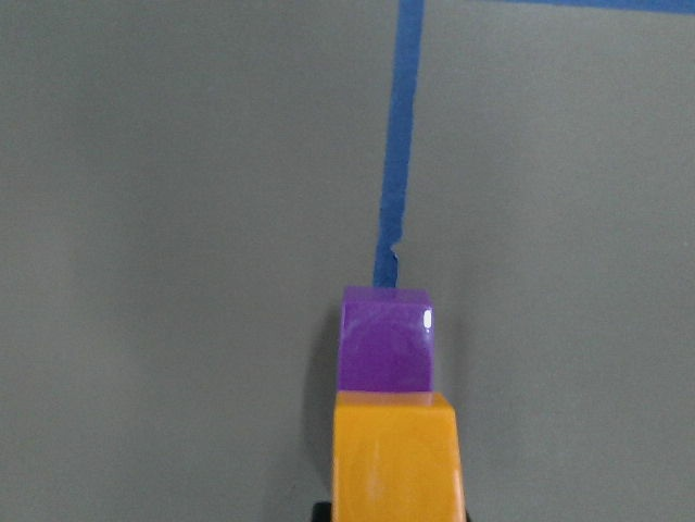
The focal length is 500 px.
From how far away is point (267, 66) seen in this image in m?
0.201

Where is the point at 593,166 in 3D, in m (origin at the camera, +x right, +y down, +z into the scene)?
(0.096, -0.036, 0.197)

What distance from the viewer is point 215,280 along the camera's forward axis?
20.5cm

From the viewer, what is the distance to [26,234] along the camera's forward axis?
0.680ft

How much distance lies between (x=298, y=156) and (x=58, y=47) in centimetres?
10.8

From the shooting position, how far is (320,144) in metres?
0.201

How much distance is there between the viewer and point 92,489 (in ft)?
0.690

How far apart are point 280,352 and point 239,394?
24 mm

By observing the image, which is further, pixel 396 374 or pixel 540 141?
pixel 540 141

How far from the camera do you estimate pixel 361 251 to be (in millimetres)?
202

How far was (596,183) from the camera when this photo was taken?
19.8 cm

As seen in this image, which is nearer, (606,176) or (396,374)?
(396,374)

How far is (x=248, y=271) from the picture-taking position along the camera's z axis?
204 millimetres

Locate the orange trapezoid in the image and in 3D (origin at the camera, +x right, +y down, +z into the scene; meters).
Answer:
[396,456], at (0.012, 0.049, 0.124)

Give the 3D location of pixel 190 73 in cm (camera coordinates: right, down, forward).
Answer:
(-6.4, -7.5, 20.2)

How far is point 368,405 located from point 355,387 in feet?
0.095

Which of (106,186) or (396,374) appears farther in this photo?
(106,186)

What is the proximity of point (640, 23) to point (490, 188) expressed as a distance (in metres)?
0.086
